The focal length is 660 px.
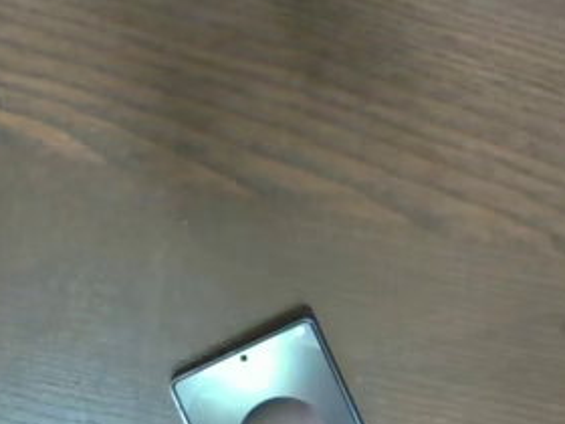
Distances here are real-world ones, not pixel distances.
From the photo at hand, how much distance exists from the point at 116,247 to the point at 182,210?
0.038m

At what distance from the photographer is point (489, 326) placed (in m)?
0.352

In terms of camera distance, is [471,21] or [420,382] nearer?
[420,382]

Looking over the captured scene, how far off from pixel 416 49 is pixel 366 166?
0.234 ft

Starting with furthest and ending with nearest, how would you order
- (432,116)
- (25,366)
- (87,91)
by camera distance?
(432,116)
(87,91)
(25,366)

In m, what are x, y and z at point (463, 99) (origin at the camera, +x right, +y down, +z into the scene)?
(0.097, -0.060, 0.366)

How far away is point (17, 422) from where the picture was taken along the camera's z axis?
30.2 centimetres

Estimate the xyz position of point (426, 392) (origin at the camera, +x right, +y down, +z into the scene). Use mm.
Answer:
(74, 94, 340)

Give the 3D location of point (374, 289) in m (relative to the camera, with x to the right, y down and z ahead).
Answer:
(0.047, 0.041, 0.343)

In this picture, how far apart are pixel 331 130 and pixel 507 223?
4.24 inches

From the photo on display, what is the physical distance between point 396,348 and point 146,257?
137 millimetres

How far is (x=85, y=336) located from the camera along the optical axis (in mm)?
314

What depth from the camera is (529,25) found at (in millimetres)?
380

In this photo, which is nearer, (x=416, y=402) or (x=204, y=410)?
(x=204, y=410)

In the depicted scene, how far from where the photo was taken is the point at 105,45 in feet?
1.099

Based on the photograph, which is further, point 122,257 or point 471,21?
point 471,21

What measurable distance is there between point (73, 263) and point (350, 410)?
15.7 centimetres

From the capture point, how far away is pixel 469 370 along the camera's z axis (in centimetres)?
34.6

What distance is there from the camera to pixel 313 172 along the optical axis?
34.6 centimetres

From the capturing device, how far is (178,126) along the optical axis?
1.103ft

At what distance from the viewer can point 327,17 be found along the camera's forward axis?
0.359m

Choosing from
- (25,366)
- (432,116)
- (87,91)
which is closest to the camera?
(25,366)

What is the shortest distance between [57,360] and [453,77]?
0.836 ft
